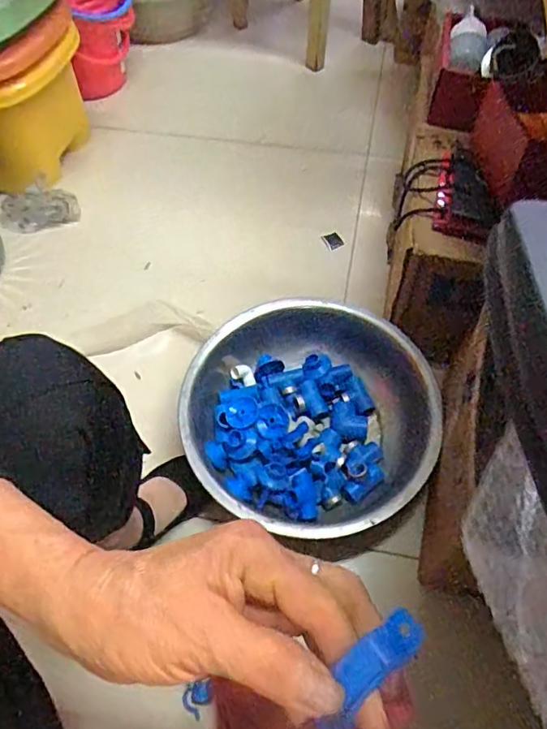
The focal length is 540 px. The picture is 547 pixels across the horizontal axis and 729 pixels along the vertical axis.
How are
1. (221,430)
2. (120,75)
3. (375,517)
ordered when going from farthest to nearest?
(120,75)
(221,430)
(375,517)

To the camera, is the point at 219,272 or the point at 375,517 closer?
the point at 375,517

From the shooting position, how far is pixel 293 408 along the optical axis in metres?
0.794

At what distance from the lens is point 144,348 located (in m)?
0.925

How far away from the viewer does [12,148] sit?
106.4 centimetres

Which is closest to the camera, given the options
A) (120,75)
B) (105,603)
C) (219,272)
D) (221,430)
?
(105,603)

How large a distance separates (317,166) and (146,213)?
397 mm

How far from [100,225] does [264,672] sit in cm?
106.5

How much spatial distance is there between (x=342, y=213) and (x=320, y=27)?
441mm

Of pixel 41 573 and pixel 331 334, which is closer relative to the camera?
pixel 41 573

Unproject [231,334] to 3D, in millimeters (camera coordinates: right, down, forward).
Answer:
(-63, -45, 816)

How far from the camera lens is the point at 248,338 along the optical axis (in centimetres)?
82.8

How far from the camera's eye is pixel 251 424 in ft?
2.450

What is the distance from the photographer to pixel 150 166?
1180 millimetres

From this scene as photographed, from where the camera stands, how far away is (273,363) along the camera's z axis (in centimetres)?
83.4

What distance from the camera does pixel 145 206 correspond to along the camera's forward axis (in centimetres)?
113.6

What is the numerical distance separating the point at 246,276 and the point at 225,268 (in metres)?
0.047

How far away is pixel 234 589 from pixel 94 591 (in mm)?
56

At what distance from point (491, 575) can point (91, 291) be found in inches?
37.60

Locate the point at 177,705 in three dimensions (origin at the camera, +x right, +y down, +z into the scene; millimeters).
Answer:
(-111, 394, 622)

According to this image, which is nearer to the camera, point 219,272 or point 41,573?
point 41,573

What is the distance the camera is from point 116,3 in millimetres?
1142

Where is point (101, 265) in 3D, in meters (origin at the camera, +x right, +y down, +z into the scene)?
(-0.346, -0.199, 1.078)
